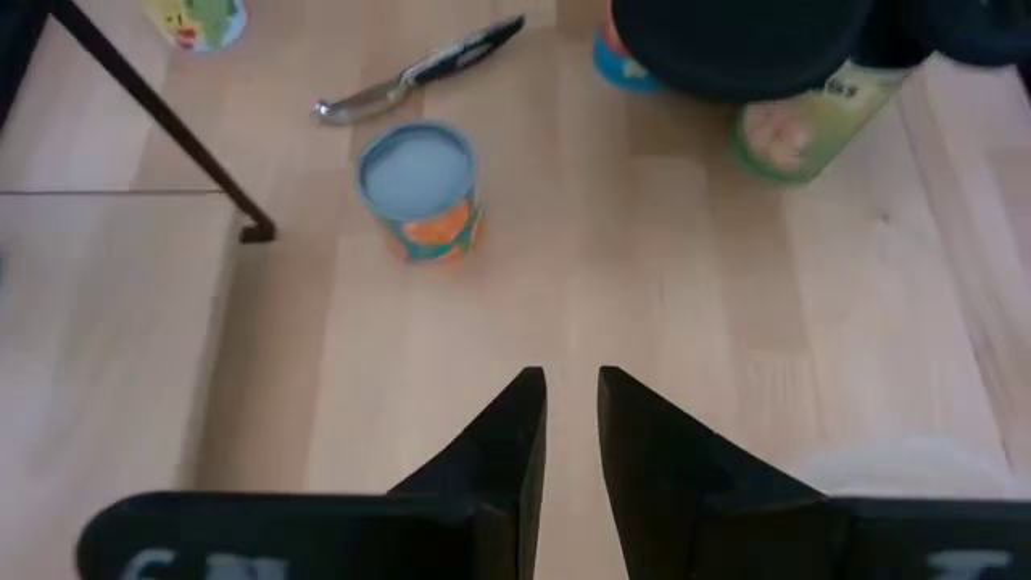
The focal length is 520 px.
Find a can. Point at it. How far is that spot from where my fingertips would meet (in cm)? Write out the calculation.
Where the fingertips would meet: pixel (568, 387), depth: about 11.0 cm
Can: pixel (416, 161), depth: about 28.5 cm
Forward = object depth - fingertip depth = 28.5 - 11.0 = 17.5 cm
Right of the fingertips: about -6.7 cm
Down from the fingertips: about -9.2 cm
Distance = sqrt(forward^2 + right^2 + down^2) = sqrt(17.5^2 + (-6.7)^2 + (-9.2)^2) = 20.9 cm
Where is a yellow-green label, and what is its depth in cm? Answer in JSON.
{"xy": [796, 129], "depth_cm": 29.2}
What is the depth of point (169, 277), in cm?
26.6
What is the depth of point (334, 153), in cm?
34.7
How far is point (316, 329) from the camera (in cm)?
30.4
